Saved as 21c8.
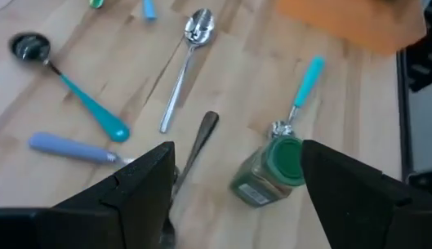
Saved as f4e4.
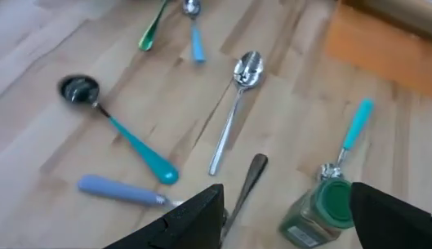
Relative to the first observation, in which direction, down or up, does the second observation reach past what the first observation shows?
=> Up.
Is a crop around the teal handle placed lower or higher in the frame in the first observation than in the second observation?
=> Higher.
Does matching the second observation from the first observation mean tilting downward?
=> No.
